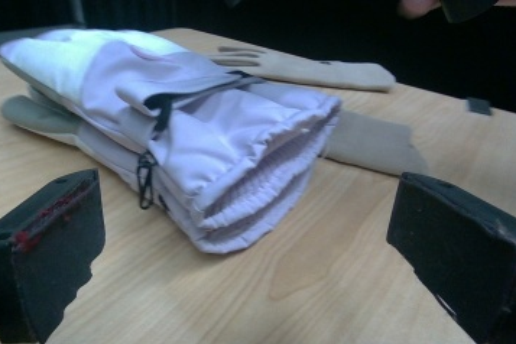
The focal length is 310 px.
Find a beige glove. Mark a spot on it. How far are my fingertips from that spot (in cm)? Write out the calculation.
Where the fingertips would meet: pixel (243, 194), depth ≈ 11.4 cm
Beige glove: pixel (269, 64), depth ≈ 40.2 cm
Forward = object depth - fingertip depth = 40.2 - 11.4 = 28.8 cm
Right of the fingertips ≈ 5.8 cm
Down from the fingertips ≈ -14.8 cm
Straight-line distance = √(forward² + right² + down²) = √(28.8² + 5.8² + (-14.8)²) = 32.9 cm
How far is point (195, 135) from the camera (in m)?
0.155
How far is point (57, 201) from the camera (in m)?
0.071
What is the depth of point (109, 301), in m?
0.140
